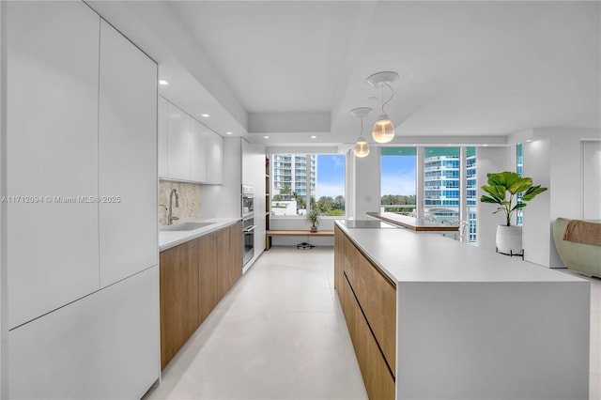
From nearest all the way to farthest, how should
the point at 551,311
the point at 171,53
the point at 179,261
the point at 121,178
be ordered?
the point at 551,311
the point at 121,178
the point at 171,53
the point at 179,261

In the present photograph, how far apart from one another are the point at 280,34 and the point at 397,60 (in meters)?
0.98

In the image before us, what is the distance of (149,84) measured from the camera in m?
1.80

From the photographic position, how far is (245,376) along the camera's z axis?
1.87 metres

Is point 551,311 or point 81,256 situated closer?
point 551,311

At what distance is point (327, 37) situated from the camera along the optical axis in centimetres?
225

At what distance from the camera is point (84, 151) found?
50.1 inches

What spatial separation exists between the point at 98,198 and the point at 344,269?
216 cm

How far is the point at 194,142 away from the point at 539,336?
3383mm

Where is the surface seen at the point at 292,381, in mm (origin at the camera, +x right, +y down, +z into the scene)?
(-54, 1231, 1827)

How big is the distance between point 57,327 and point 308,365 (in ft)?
5.06

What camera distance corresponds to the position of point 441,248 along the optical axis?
5.74 ft

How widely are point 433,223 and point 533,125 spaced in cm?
331

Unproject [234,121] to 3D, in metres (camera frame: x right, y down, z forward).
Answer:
(-0.88, -1.04, 3.58)

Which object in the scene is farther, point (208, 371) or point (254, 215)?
point (254, 215)

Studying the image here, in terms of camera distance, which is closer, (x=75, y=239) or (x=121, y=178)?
(x=75, y=239)

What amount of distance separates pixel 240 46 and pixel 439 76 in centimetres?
181

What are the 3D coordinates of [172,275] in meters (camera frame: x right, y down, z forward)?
(-0.97, 0.57, 2.04)

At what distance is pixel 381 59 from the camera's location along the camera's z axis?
212 centimetres

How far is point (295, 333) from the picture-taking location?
2.45 m

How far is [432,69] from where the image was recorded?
2297 millimetres

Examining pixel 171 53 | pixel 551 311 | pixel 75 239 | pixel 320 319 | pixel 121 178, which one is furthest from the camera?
pixel 320 319

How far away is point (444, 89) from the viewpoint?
2.87 meters
